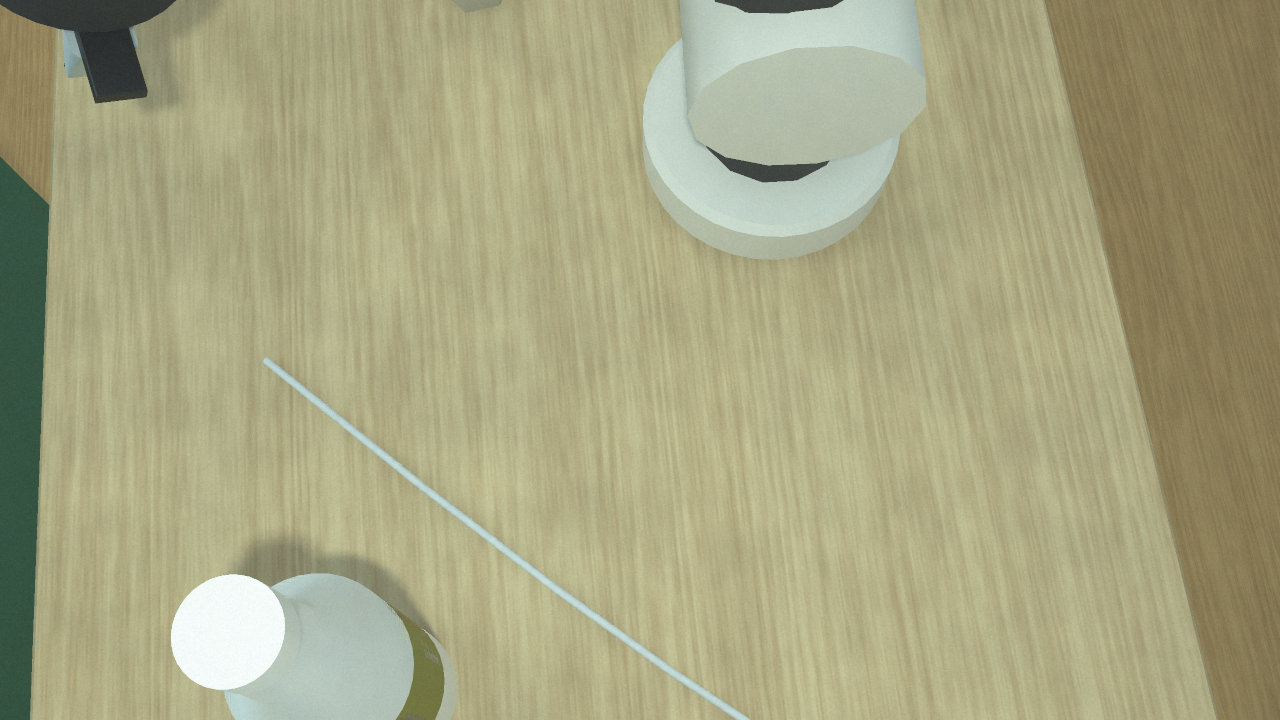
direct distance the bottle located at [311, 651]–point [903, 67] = 292 mm.
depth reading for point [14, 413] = 1100 mm.
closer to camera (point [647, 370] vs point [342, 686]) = Point [342, 686].
